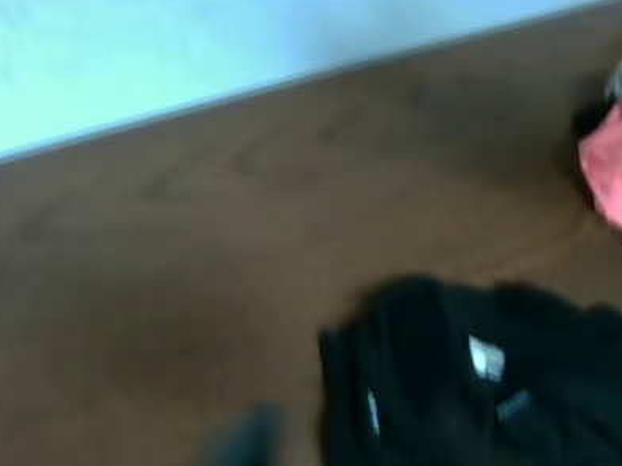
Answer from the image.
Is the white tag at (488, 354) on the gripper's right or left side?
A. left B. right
B
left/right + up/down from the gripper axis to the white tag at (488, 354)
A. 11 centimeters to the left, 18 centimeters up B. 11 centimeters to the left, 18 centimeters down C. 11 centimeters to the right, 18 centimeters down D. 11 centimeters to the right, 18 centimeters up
C
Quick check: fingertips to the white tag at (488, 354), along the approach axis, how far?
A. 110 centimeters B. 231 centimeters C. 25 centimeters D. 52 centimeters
C
